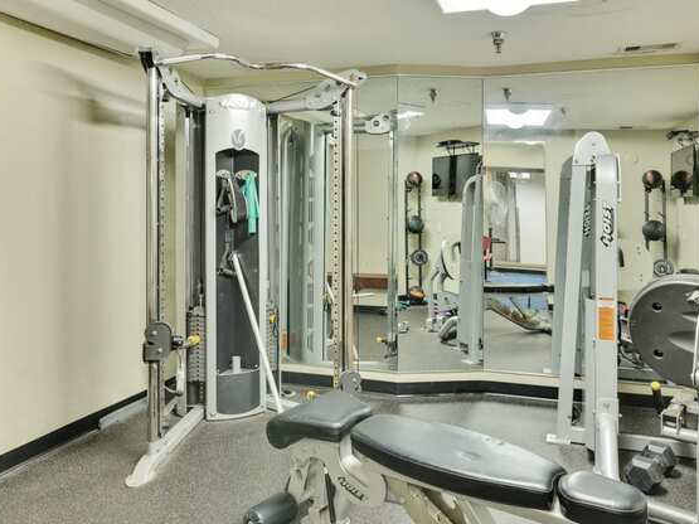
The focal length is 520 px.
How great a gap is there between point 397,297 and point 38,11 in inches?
113

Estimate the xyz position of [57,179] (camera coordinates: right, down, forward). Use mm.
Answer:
(-1597, -451, 2897)

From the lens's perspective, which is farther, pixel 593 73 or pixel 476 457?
pixel 593 73

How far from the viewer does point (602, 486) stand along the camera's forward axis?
3.68 feet

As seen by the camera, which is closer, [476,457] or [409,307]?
[476,457]

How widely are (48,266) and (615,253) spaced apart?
9.83 feet

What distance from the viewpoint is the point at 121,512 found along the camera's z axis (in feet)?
7.53

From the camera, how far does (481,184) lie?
4109mm

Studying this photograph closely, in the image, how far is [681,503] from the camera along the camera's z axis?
237 centimetres

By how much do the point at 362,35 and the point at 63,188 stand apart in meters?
1.95

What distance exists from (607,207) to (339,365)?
1.63 m

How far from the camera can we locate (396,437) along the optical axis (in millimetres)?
1411

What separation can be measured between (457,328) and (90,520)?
292 cm

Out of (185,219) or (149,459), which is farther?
(185,219)

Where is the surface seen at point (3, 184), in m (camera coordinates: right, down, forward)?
(-1.69, -0.38, 2.60)

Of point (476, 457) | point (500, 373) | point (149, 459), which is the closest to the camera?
point (476, 457)

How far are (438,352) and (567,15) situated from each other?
257 cm

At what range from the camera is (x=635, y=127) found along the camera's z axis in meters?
3.92

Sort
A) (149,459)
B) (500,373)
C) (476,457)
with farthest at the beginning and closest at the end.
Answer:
(500,373) > (149,459) > (476,457)

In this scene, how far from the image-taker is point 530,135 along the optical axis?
13.5ft

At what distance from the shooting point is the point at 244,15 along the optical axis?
292 centimetres

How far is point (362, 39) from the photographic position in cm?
330

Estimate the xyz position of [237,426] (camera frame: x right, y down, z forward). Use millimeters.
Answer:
(-690, 1014, 3248)
